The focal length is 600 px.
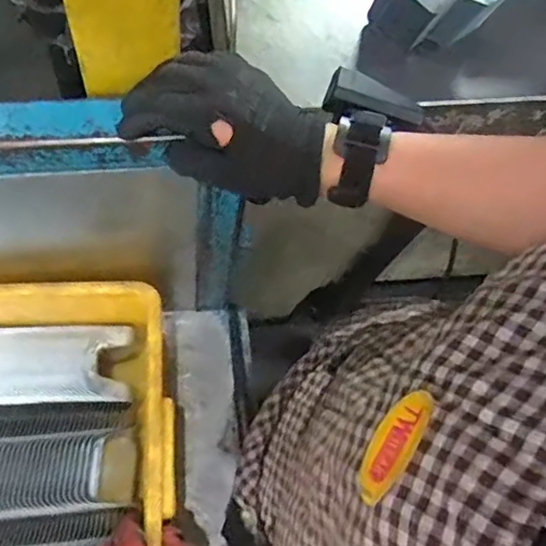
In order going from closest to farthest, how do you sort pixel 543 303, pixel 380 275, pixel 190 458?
pixel 543 303, pixel 190 458, pixel 380 275

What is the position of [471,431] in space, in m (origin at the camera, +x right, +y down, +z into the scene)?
(0.071, 0.056, 0.232)

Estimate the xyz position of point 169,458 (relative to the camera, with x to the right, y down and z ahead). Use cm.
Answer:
(-9.3, 16.3, 54.9)

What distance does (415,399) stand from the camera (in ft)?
0.838

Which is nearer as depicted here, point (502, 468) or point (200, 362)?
point (502, 468)

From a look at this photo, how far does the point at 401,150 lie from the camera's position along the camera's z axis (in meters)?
0.403

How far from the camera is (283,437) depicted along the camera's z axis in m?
0.472

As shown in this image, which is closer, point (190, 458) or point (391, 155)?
point (391, 155)

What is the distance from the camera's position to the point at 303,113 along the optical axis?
42.8 centimetres

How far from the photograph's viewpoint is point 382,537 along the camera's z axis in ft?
0.777

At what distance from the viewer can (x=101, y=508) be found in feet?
2.001

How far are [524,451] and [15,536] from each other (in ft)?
1.752

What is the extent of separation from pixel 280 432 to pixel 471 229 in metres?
0.209

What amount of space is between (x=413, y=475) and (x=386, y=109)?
0.278 m

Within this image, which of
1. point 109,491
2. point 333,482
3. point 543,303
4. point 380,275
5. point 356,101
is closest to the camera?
point 543,303

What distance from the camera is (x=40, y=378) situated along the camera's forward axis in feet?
2.032

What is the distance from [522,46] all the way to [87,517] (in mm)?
704

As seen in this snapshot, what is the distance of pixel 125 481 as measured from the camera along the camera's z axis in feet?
2.053

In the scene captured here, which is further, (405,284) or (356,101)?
(405,284)

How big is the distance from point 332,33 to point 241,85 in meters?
0.330

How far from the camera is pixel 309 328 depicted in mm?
1374

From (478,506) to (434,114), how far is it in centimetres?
52.2

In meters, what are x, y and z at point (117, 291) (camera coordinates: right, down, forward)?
(-0.155, 0.018, 0.592)
